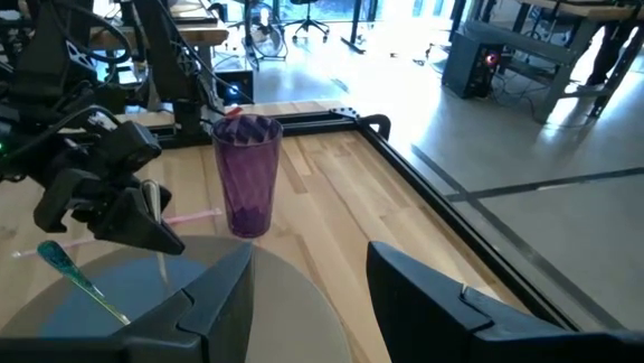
Question: Find the left/right offset of the purple cup relative to the tips of the gripper. Measure in m. A rough figure will do. Answer in JSON. Count right as positive.
Answer: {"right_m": -0.06}

Question: Could you estimate how far the teal handle is from the fingertips of the gripper, in m? A rough figure will do. Answer in JSON.
Answer: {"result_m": 0.35}

Question: How far is the purple cup in front of your fingers, counting only the gripper's forward direction, in m? A rough figure will do. Answer in JSON.
Answer: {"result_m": 0.34}

